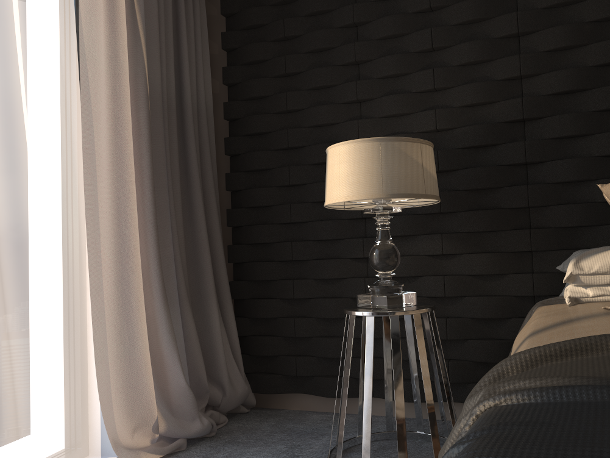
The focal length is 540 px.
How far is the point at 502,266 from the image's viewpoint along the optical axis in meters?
2.36

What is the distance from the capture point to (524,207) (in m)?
2.35

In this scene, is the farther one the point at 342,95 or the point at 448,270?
the point at 342,95

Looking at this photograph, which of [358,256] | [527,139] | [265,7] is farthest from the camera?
[265,7]

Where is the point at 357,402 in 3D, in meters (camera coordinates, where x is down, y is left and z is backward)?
(0.89, -0.27, -2.74)

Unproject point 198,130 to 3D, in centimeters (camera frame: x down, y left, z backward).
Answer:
(-53, 56, -295)

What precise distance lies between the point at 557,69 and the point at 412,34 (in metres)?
0.71

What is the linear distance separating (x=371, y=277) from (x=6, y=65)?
1.70 metres

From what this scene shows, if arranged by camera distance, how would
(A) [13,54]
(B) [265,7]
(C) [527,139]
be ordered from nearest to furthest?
(A) [13,54] → (C) [527,139] → (B) [265,7]

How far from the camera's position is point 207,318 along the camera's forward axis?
2.72 metres

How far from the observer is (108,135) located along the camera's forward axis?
7.60 ft

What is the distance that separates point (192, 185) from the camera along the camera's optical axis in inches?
109

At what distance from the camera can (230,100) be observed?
3088mm

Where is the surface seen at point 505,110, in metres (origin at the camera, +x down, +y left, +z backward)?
(-0.55, -0.92, -2.37)

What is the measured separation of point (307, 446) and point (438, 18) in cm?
208

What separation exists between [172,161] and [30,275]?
38.2 inches

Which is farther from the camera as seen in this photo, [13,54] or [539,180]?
[539,180]

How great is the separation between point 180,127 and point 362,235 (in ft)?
3.57

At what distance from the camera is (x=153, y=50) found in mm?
2588

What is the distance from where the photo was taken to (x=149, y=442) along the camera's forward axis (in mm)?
2378

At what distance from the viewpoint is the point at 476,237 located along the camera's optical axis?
7.99ft

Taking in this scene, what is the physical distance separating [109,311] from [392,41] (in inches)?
71.1

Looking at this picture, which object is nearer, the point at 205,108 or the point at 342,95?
the point at 342,95
